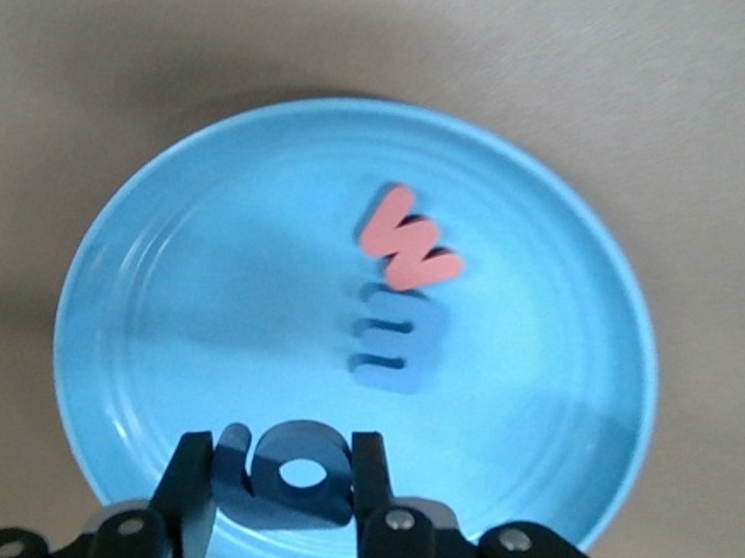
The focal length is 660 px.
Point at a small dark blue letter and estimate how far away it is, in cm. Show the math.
Location: (286, 502)
Opposite edges: (213, 474), (351, 474)
Size in the image = 351 - 213 = 138 px
Real size ≈ 3.0 cm
Distance from the camera = focal length × real size / size in the image = 660 × 3.0 / 138 = 14.3 cm
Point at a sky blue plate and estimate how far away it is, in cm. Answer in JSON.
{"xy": [186, 291], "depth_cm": 23.0}
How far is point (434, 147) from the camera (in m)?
0.202
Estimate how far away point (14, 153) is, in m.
0.229
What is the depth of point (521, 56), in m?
0.204
